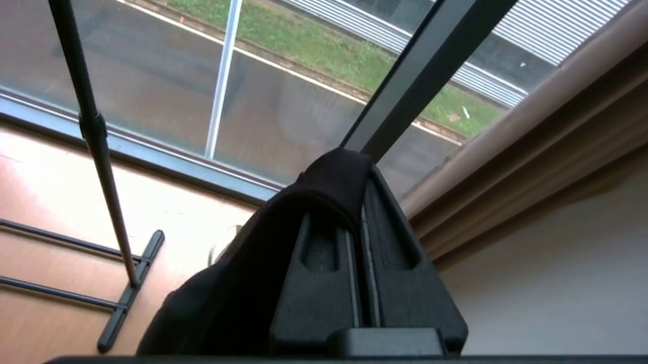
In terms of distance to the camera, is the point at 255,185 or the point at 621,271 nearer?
the point at 621,271

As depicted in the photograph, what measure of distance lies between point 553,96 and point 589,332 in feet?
1.521

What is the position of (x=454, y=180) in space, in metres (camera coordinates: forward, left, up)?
(0.768, -0.310, 0.007)

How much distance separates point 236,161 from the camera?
47.85 inches

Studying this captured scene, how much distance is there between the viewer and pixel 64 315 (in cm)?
76.3

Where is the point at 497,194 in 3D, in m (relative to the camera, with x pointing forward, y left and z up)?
(0.748, -0.403, -0.026)

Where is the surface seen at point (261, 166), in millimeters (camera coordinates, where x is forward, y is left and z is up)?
(1224, 225, 64)

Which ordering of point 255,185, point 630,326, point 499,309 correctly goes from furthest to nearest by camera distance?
point 255,185
point 499,309
point 630,326

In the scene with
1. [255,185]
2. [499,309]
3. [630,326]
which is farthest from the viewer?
[255,185]

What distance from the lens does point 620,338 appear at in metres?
0.584

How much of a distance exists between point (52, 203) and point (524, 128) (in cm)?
120.3

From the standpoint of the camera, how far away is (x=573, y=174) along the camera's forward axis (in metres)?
0.667

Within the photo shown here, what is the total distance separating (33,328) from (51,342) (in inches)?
2.02

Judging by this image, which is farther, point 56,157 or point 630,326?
point 56,157

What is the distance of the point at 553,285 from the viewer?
2.422 feet

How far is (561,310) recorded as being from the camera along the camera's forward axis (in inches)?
27.52

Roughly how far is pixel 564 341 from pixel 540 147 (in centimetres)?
40.6

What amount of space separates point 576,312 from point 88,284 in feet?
3.674

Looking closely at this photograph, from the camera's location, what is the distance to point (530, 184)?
27.59 inches

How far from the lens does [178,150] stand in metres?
1.197

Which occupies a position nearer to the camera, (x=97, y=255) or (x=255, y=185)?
(x=97, y=255)

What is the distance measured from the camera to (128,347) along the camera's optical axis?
30.67 inches

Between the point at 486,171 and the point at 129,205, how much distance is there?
1010 millimetres
